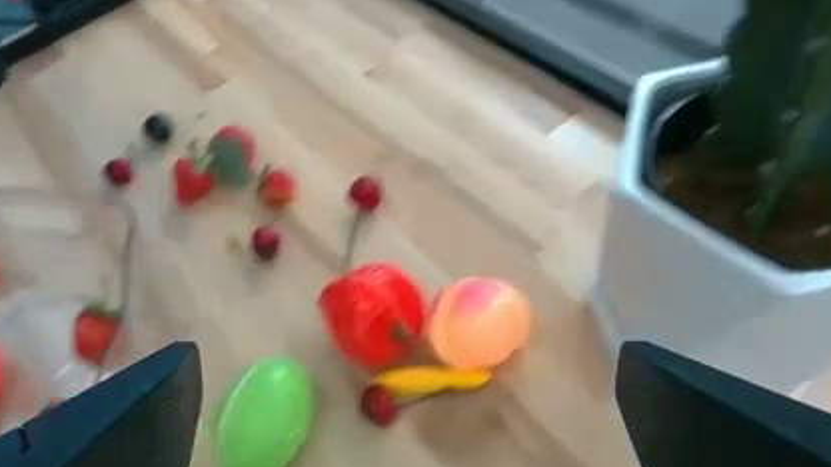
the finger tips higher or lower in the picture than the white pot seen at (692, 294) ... lower
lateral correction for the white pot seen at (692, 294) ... right
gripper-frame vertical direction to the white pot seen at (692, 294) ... down
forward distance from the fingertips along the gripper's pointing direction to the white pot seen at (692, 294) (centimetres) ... 15.5
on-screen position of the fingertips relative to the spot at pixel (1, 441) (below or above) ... above
